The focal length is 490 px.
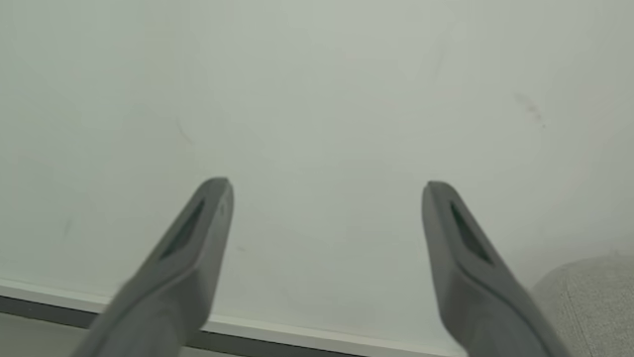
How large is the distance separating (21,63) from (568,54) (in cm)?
69.0

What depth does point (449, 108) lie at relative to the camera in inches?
21.88

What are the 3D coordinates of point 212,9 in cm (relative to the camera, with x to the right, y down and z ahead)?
(-12.5, -20.1, 56.8)

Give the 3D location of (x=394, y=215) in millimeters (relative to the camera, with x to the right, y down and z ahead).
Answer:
(101, 49, 630)

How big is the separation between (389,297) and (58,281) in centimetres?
54.6

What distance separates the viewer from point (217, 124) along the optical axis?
62.9cm

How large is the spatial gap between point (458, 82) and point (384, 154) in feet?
0.406

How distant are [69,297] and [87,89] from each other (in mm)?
372

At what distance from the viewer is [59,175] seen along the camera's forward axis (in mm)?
717

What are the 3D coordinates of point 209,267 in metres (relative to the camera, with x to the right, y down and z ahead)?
(-0.020, 0.017, 0.092)

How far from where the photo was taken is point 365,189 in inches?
24.52

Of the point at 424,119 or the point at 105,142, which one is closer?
the point at 424,119

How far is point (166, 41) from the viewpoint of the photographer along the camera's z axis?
23.45 inches

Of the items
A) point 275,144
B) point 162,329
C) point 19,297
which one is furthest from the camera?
point 19,297

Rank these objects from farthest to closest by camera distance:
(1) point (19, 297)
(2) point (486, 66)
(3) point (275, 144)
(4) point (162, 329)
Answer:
(1) point (19, 297) → (3) point (275, 144) → (2) point (486, 66) → (4) point (162, 329)

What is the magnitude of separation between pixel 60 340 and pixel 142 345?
0.871 m

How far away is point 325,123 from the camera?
1.960 ft

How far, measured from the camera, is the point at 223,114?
0.621 metres

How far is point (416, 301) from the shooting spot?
2.228ft

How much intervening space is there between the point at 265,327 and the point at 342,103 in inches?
14.87

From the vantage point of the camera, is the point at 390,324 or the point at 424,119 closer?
the point at 424,119

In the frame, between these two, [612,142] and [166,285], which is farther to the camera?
[612,142]

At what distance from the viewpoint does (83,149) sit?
27.12 inches
